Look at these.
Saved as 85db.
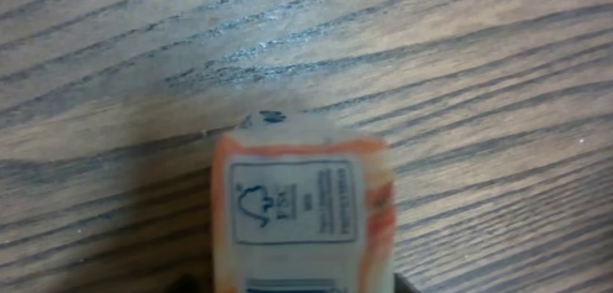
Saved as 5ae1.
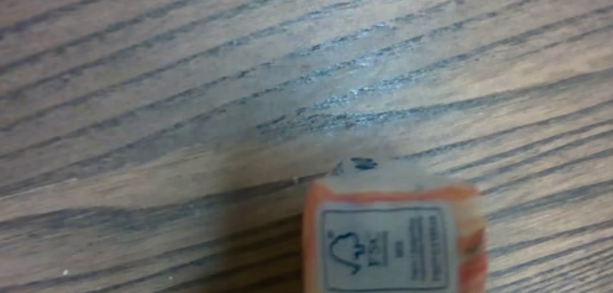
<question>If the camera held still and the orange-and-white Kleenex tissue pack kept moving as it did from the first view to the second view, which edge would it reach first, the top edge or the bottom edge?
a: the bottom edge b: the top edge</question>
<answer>a: the bottom edge</answer>
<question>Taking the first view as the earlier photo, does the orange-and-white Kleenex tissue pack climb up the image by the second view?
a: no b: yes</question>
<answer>a: no</answer>
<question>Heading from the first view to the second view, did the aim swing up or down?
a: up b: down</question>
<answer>a: up</answer>
